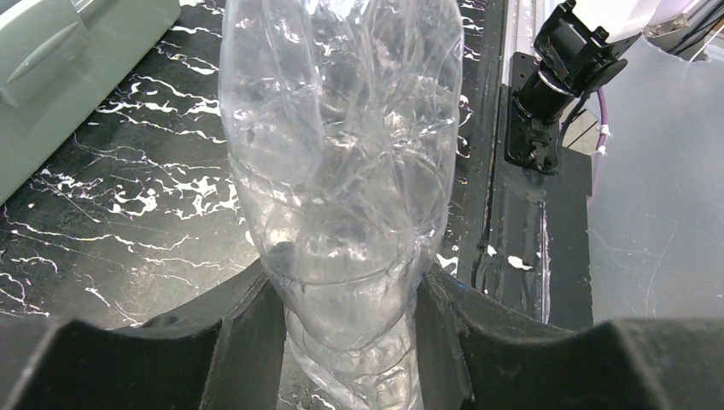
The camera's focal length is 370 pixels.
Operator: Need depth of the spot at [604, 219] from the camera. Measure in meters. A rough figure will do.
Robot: ~0.44 m
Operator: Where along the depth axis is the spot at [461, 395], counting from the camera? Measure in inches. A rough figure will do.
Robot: ~3 in
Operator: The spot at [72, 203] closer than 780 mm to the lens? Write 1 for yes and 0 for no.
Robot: 1
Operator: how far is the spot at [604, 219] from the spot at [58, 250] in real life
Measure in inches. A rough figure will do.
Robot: ~23 in
